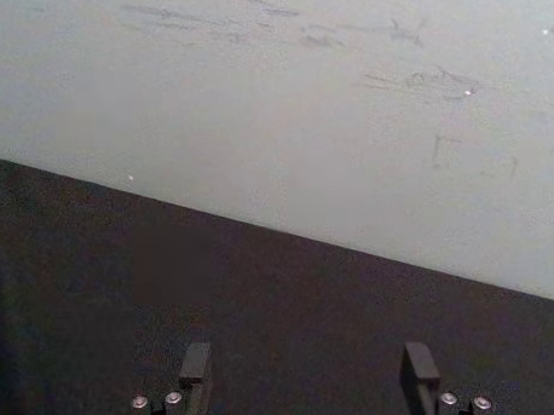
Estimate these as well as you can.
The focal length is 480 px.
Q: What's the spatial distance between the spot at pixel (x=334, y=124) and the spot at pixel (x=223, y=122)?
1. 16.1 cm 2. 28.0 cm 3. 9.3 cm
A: 3. 9.3 cm
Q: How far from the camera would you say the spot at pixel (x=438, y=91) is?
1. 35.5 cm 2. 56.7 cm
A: 1. 35.5 cm
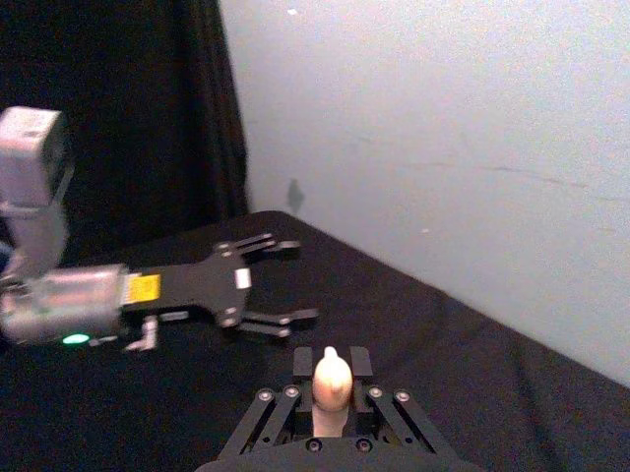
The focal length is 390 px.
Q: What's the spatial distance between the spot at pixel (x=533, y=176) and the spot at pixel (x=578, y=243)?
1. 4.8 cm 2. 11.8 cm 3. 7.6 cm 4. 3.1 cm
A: 3. 7.6 cm
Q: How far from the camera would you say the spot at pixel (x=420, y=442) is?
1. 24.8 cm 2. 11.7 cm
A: 2. 11.7 cm
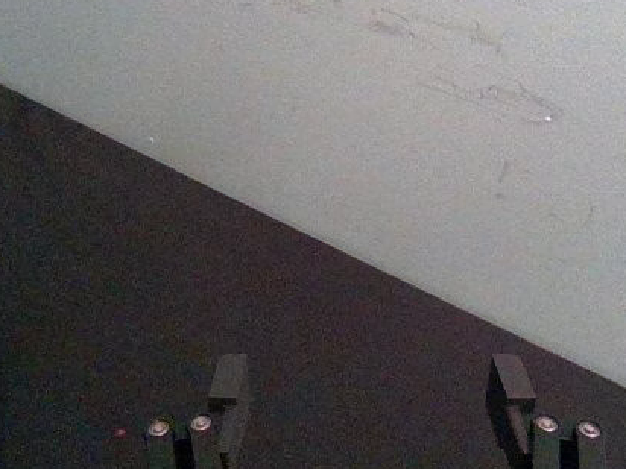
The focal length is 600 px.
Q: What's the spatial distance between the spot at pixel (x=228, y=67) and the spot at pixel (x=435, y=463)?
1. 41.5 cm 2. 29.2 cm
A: 2. 29.2 cm
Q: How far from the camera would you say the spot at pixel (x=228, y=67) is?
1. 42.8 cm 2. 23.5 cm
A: 1. 42.8 cm
